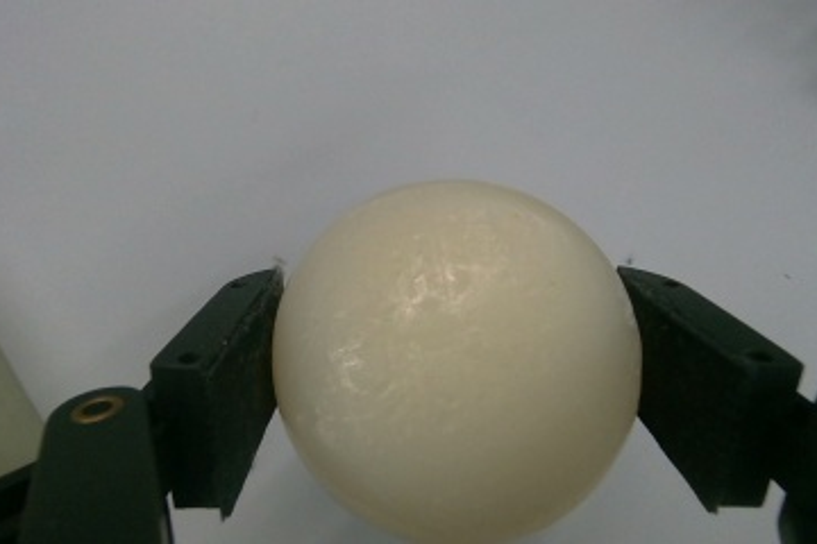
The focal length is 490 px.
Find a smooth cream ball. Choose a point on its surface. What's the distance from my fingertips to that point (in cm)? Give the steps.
Where the fingertips would meet: pixel (439, 304), depth ≈ 11.4 cm
Smooth cream ball: pixel (459, 343), depth ≈ 7.3 cm
Ahead = object depth - fingertip depth = 7.3 - 11.4 = -4.1 cm
Right of the fingertips ≈ 0.0 cm
Down from the fingertips ≈ 0.3 cm
Distance = √(ahead² + right² + down²) = √((-4.1)² + 0.0² + 0.3²) = 4.1 cm
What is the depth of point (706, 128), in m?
0.21
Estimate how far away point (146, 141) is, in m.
0.21
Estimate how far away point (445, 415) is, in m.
0.07
